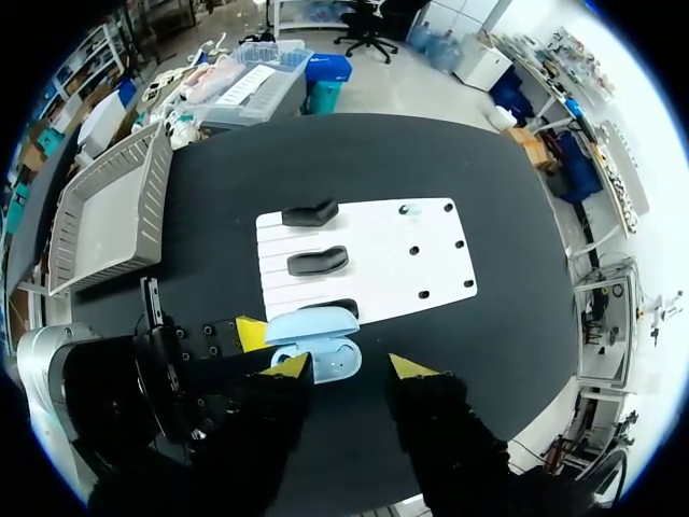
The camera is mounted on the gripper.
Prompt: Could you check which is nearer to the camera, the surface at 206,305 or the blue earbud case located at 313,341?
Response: the blue earbud case located at 313,341

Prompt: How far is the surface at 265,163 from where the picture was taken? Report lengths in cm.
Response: 30.2 centimeters from the camera.

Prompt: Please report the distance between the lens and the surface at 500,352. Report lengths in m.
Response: About 0.307 meters from the camera.

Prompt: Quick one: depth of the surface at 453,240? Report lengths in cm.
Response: Roughly 31.6 centimeters.

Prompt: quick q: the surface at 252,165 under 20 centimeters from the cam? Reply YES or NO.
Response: NO

